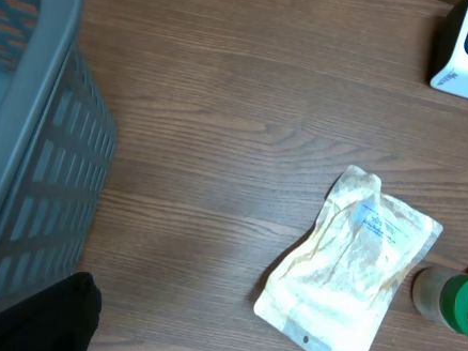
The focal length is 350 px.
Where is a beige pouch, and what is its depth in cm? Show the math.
Location: (334, 281)
Edge pixels: (306, 238), (391, 299)
Size in pixels = √((391 - 306)² + (299 - 238)²) = 105 px
Actual size ≈ 12.3 cm
Distance from the camera = focal length × actual size / size in pixels = 350 × 12.3 / 105 = 41.0 cm
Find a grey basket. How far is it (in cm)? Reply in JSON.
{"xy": [21, 125], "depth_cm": 15.7}
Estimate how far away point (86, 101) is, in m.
0.271
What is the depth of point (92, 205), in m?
0.375
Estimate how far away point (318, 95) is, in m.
0.473
